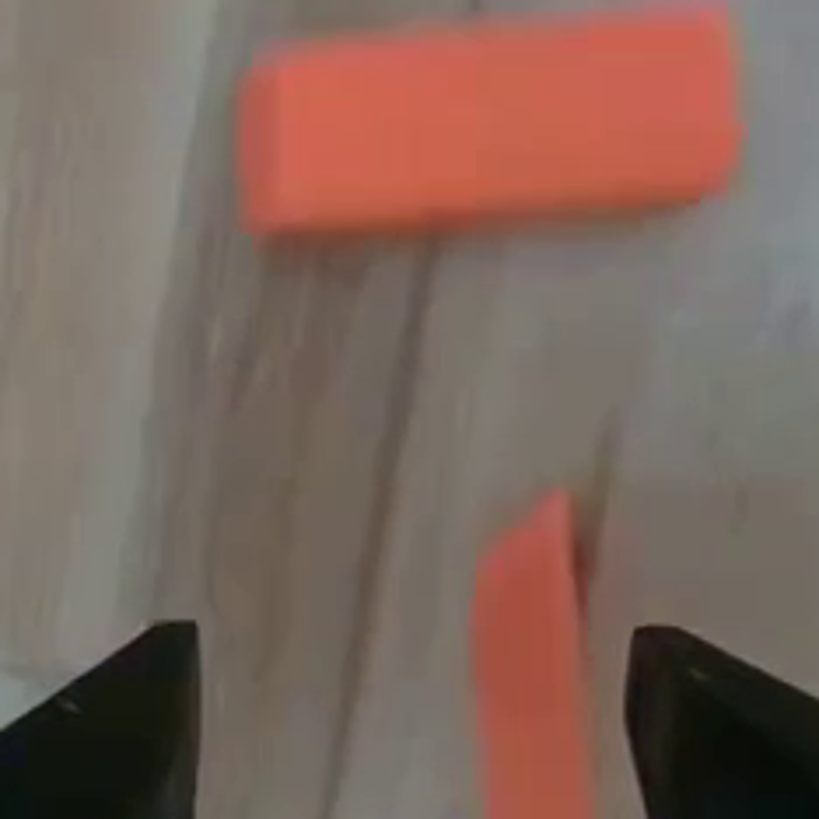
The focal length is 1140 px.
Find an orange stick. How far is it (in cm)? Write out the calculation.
Pixel: (537, 768)
Edge pixels: (484, 760), (588, 752)
Size in pixels = sqrt((588 - 484)**2 + (760 - 752)**2) = 104 px
True size ~ 1.3 cm
Distance = focal length * true size / size in pixels = 1140 * 1.3 / 104 = 14.2 cm
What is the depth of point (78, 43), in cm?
15.2
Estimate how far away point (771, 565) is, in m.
0.14
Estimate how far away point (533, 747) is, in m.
0.14
